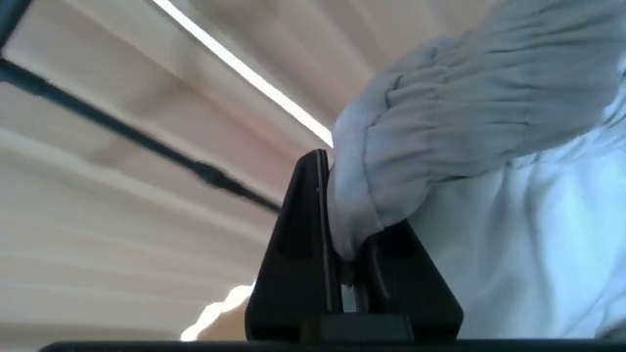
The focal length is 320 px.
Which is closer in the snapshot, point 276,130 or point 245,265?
point 276,130

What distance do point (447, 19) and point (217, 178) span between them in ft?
2.328

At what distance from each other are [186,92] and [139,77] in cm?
9.7

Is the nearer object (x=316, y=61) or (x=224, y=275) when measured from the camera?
(x=316, y=61)

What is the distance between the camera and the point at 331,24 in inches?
28.09

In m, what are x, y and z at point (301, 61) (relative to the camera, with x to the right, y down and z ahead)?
(-0.018, -0.271, 0.756)

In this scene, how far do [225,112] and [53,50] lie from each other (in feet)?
1.121

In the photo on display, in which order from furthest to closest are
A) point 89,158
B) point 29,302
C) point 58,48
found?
point 29,302 → point 89,158 → point 58,48

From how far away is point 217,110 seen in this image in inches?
30.54

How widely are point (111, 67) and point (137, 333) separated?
49.35 inches

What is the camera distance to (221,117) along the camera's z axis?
0.794m

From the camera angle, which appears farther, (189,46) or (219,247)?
(219,247)

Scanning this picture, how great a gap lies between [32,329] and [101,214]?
616 mm

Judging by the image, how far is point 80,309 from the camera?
3.677ft

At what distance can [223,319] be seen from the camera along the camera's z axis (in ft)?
5.373

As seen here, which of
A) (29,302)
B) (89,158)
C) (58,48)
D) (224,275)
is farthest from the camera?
(224,275)

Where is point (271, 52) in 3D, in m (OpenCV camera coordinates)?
(-0.085, -0.276, 0.714)

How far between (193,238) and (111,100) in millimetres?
561

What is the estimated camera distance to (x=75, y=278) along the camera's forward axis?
100.1cm

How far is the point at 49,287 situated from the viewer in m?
0.980

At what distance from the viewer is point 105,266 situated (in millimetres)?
1012

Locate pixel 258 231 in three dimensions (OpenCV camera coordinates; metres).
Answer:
(-0.188, 0.207, 1.185)

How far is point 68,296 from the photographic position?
1047 millimetres
